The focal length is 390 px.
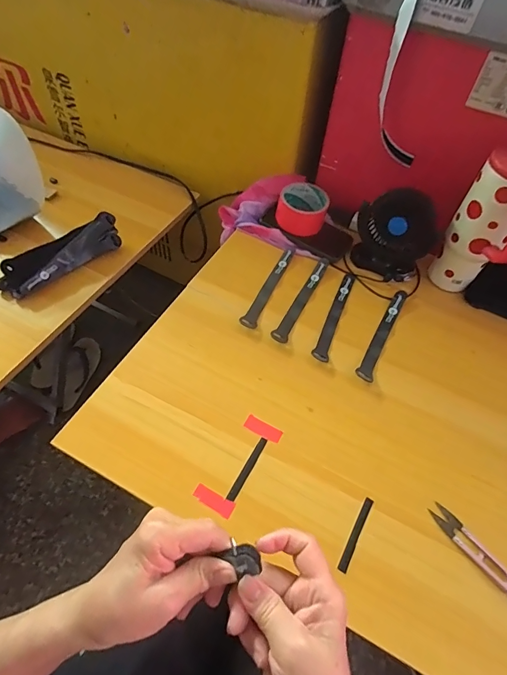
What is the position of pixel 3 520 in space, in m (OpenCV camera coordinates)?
(-0.595, 0.437, 0.921)

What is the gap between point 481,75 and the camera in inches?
19.81

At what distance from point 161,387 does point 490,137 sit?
0.578 meters

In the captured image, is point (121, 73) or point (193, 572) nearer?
point (193, 572)

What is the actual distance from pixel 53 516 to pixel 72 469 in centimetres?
11.1

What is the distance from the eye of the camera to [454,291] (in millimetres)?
650

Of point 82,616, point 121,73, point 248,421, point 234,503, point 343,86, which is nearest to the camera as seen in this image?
point 82,616

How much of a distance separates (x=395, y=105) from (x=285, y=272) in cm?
29.0

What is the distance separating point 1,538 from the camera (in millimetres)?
898

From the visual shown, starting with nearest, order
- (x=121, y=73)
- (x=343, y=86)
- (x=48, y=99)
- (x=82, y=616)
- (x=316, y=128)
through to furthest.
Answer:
1. (x=82, y=616)
2. (x=343, y=86)
3. (x=316, y=128)
4. (x=121, y=73)
5. (x=48, y=99)

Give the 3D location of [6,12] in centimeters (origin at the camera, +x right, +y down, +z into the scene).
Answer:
(-51.0, -67.1, 79.8)

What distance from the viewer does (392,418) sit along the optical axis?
0.513 m

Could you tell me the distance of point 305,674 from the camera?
24.7cm

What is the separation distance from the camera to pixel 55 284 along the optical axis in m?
0.671

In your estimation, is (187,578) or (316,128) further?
(316,128)

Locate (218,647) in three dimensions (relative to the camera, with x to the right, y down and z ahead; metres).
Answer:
(-0.039, 0.347, 0.433)

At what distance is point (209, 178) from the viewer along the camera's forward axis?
37.11 inches

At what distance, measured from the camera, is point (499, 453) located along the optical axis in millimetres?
493

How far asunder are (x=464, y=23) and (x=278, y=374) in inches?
19.21

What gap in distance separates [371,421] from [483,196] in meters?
0.345

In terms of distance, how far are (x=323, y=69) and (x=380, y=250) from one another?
303 mm

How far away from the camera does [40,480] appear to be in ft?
3.202

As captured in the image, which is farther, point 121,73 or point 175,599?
point 121,73
